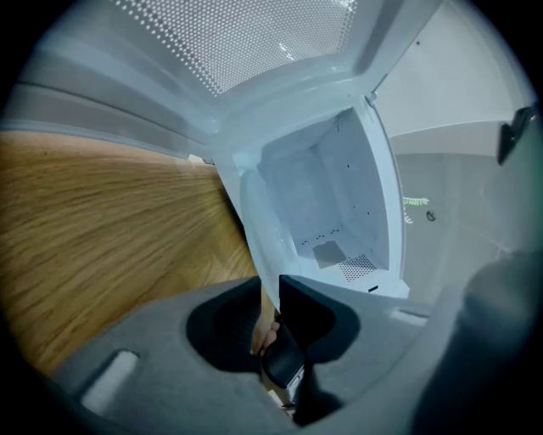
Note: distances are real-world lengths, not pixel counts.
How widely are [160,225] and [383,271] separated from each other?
331 mm

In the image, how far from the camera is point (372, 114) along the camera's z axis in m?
0.118

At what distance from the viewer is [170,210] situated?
0.097m

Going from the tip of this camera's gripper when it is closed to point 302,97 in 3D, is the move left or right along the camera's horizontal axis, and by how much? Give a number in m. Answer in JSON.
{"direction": "right", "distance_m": 0.025}

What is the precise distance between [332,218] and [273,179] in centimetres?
23.9

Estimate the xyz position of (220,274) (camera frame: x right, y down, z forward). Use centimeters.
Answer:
(-5.4, 6.5, 12.5)

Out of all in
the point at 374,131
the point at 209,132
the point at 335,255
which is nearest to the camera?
the point at 209,132

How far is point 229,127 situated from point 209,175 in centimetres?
8.6

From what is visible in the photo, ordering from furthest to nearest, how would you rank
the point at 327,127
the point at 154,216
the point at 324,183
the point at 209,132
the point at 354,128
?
the point at 324,183
the point at 327,127
the point at 354,128
the point at 209,132
the point at 154,216

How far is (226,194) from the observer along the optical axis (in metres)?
0.204

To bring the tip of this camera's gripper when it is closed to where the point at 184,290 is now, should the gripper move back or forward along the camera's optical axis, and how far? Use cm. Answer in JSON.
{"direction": "back", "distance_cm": 3.0}

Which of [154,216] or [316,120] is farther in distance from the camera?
[316,120]

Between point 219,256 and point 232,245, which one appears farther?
point 232,245

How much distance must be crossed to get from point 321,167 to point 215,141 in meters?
0.343

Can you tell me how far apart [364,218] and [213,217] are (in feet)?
1.012

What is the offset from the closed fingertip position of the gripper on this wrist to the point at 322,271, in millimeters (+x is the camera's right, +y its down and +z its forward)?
(111, 78, 159)

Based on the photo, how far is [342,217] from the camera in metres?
0.389

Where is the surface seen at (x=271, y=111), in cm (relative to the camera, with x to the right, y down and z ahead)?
(0.0, -10.9, 11.5)

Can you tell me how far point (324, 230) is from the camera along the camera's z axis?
42.7 centimetres

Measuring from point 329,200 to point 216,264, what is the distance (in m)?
0.384

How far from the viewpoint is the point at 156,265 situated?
6.8 centimetres

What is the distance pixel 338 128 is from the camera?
0.184 meters

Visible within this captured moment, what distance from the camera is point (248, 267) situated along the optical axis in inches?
7.24

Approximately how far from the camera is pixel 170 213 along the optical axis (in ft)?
0.317

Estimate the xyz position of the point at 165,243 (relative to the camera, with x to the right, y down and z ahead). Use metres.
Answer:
(-0.082, 0.022, 0.082)

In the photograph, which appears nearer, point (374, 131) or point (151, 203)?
point (151, 203)

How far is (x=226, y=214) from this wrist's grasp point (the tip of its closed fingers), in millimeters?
118
